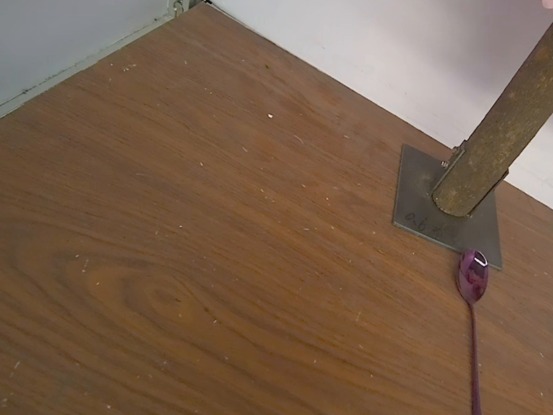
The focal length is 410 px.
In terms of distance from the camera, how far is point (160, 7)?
1.998 ft

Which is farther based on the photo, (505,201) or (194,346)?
(505,201)

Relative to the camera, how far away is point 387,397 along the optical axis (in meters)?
0.341

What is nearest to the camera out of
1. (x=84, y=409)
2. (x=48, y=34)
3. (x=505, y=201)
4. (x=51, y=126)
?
(x=84, y=409)

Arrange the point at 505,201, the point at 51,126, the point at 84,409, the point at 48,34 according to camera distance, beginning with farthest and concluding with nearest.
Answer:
1. the point at 505,201
2. the point at 48,34
3. the point at 51,126
4. the point at 84,409

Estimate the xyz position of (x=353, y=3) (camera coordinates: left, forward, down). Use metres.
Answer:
(-0.108, 0.555, -0.261)

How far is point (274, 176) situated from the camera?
464mm

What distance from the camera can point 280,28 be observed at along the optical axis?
0.628m

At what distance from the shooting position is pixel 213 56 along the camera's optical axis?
0.569m

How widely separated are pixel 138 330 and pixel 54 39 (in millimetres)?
305

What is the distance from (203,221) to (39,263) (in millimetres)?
115

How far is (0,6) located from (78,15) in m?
0.086

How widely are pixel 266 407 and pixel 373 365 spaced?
9.7cm

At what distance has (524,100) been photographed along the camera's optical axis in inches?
13.63

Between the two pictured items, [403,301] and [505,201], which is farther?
[505,201]

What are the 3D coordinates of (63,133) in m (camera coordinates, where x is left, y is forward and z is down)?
(0.177, 0.432, -0.062)

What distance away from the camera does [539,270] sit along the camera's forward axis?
48.6 centimetres

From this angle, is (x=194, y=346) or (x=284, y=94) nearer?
(x=194, y=346)

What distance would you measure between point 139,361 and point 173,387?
0.092 feet

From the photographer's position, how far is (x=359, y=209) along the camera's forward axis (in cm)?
46.5

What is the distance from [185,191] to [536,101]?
13.45 inches

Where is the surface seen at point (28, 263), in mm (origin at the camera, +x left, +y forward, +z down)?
(163, 351, 36)

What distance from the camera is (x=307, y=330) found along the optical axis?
0.362 metres
